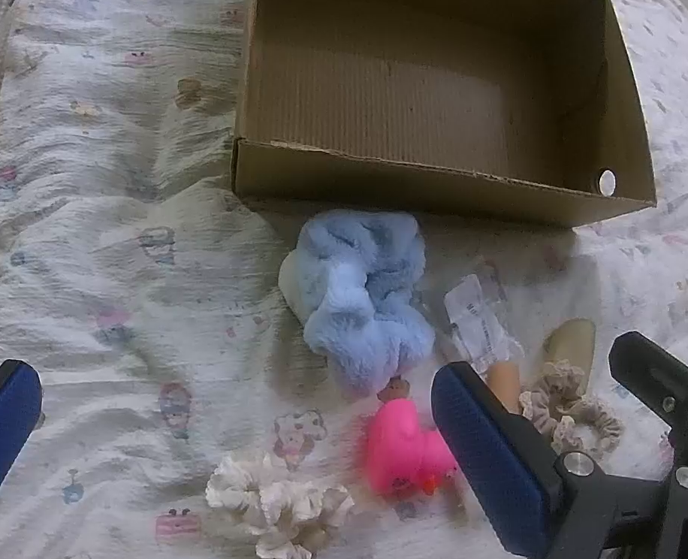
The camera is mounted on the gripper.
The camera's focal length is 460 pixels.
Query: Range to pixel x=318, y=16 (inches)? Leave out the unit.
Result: 12.7
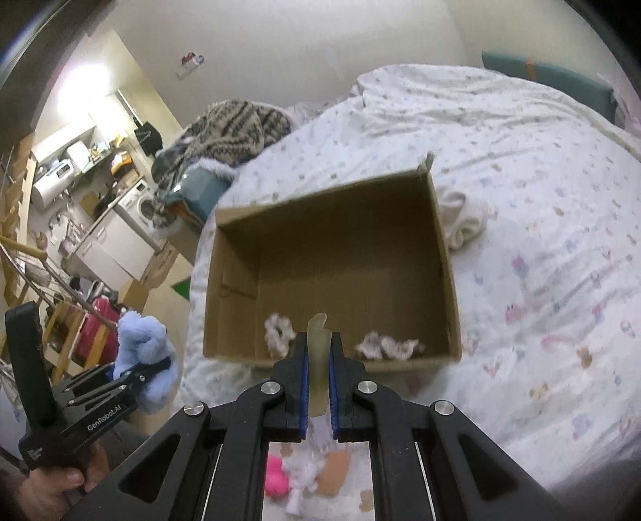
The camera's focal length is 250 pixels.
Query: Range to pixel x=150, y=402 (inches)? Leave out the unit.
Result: 6.3
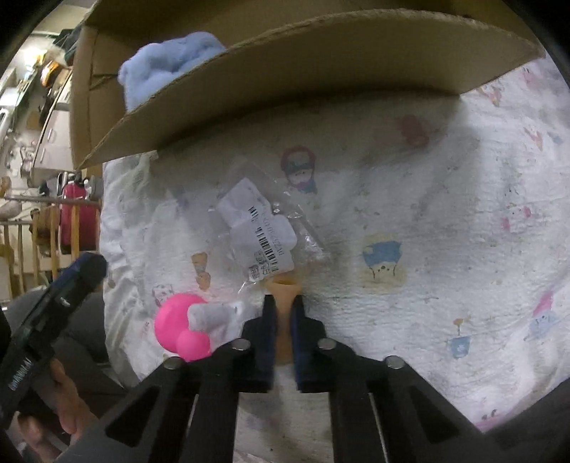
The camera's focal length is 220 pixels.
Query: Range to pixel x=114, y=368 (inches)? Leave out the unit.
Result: 8.4
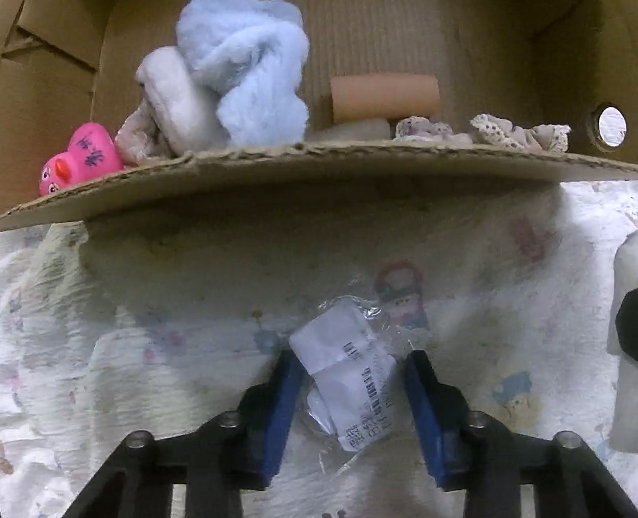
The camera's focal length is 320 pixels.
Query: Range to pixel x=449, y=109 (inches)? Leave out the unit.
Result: 5.5
